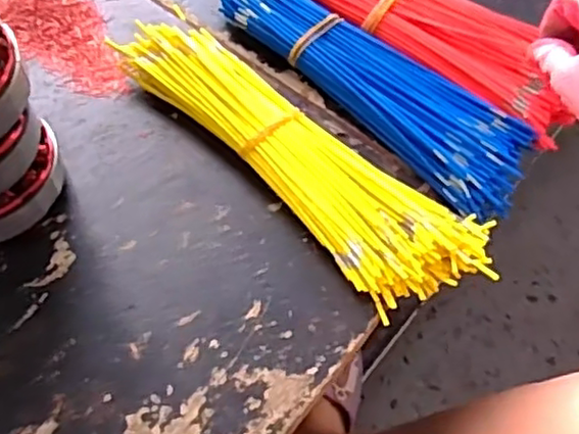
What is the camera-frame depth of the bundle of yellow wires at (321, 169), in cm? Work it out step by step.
Edge pixels: (139, 22), (423, 299)
Actual size across the line of sight ≈ 25.4 cm
Size in the image = √((423 − 139)² + (299 − 22)²) = 397 px
Focal length ≈ 680 px
Depth = focal length × actual size ÷ size in the image = 680 × 25.4 ÷ 397 = 43.5 cm
